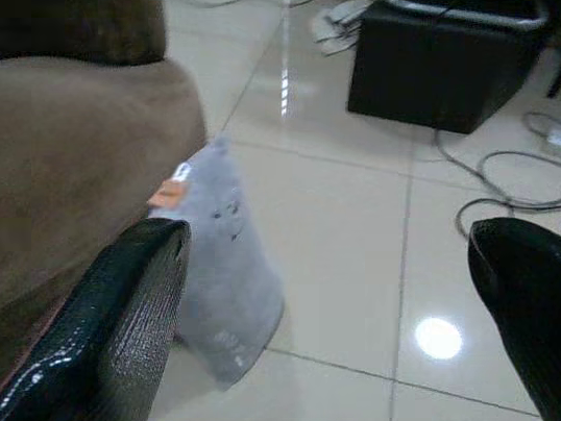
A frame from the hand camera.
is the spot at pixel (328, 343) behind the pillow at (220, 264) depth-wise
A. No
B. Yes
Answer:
B
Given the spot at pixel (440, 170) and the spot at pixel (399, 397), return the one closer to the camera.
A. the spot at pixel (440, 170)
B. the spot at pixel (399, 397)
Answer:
B
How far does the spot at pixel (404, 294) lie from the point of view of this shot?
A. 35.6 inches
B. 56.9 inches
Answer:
A
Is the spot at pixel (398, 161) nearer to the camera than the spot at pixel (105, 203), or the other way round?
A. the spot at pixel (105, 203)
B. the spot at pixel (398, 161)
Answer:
A
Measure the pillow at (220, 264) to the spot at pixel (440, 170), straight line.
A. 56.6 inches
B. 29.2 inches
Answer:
B
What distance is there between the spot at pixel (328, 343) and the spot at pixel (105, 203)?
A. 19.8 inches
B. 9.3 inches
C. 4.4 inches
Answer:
A
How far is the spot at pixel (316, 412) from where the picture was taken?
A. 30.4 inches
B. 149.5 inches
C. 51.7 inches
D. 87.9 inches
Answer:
A
